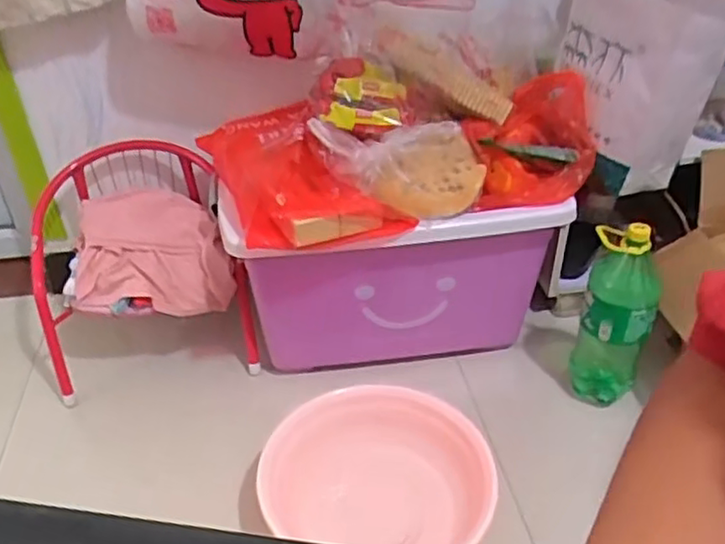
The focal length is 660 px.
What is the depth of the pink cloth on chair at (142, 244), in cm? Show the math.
Edges: (73, 266), (232, 265)
Actual size ≈ 28.1 cm
Size in pixels = √((232 - 73)² + (266 - 265)²) = 159 px
Distance = focal length · actual size / size in pixels = 660 · 28.1 / 159 = 116.6 cm
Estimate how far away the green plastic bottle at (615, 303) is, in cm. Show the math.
Edges: (636, 222), (599, 406)
Actual size ≈ 29.0 cm
Size in pixels = √((636 - 599)² + (406 - 222)²) = 188 px
Distance = focal length · actual size / size in pixels = 660 · 29.0 / 188 = 101.8 cm
